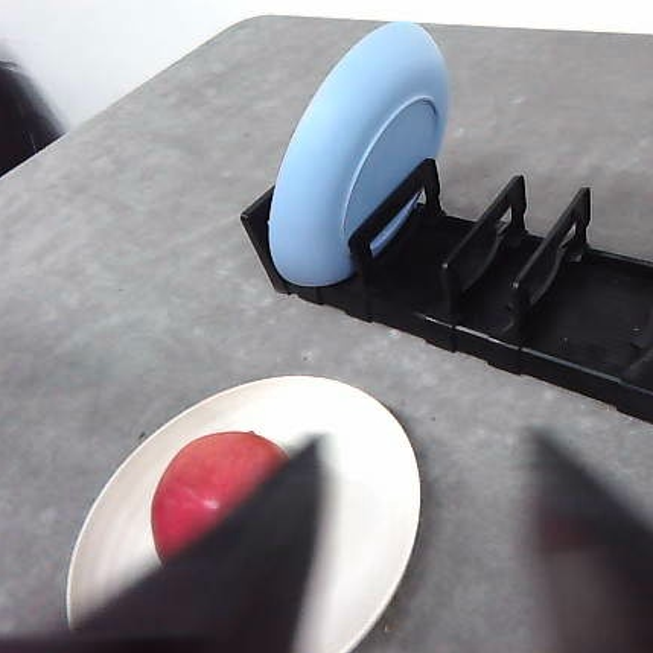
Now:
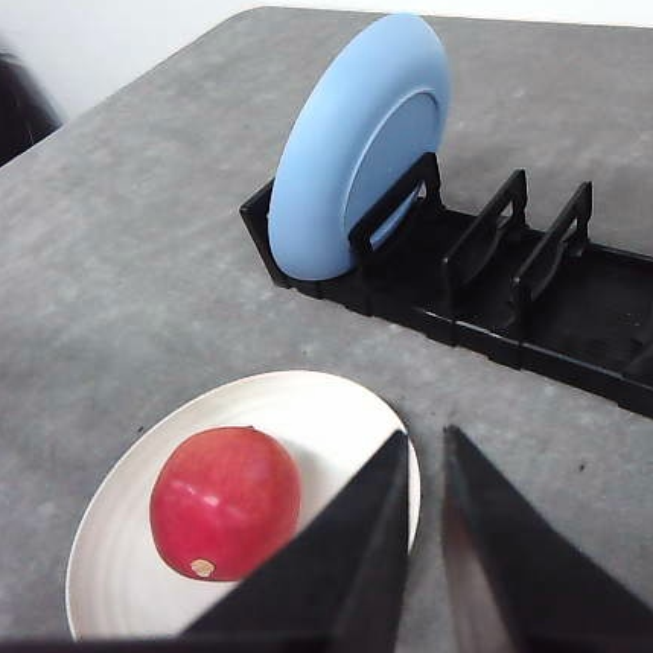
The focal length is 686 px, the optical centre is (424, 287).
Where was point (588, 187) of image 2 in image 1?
[586, 193]
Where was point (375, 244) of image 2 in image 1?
[375, 250]
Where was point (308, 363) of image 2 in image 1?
[308, 368]
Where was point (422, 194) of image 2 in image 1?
[421, 200]
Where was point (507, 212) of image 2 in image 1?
[506, 217]
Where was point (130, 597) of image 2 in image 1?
hidden
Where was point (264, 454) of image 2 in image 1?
[264, 458]
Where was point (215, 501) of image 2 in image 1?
[215, 504]
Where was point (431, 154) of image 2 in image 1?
[430, 161]
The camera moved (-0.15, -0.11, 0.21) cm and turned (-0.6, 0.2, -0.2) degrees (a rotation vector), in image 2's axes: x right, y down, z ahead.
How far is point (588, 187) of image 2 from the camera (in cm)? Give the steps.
Match in image 1: (586, 193)
Lens distortion: small
Without the rotation = (586, 193) rotated by (0.6, -0.2, 0.2) degrees = (584, 186)
Disparity in x = 584 - 588 = -4 px, too small to triangulate
Estimated depth ~ 46.1 cm
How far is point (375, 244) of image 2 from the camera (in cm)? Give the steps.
Match in image 1: (375, 250)
Lens distortion: small
Without the rotation = (375, 250) rotated by (0.6, -0.2, 0.2) degrees = (373, 243)
Disparity in x = 373 - 375 = -2 px, too small to triangulate
Estimated depth ~ 50.2 cm
